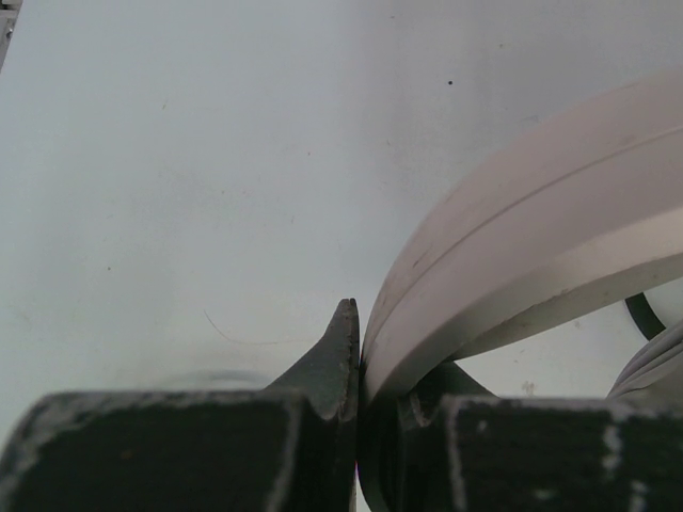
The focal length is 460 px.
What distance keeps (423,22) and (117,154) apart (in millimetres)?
332

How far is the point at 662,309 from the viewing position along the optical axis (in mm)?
355

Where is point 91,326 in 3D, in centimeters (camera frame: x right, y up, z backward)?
(-20.5, -5.9, -39.9)

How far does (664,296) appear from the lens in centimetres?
35.7

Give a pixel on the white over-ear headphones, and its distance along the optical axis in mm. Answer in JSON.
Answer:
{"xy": [626, 180], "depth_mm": 56}

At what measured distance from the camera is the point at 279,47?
47.6 cm

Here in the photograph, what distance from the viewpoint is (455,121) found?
1.443 ft

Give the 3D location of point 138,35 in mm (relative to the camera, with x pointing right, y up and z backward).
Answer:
(-206, 225, -489)

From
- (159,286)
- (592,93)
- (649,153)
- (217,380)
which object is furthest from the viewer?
(592,93)

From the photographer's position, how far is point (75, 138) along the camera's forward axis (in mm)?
455

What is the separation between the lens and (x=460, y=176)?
1.383ft

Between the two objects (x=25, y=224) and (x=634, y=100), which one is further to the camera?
(x=25, y=224)

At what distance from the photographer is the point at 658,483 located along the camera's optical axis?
29 mm

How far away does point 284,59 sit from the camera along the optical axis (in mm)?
471

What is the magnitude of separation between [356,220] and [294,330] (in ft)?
0.36

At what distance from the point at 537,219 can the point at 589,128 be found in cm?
1.8

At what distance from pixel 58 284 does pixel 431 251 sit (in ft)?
1.37

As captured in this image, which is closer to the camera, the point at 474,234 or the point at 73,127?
the point at 474,234
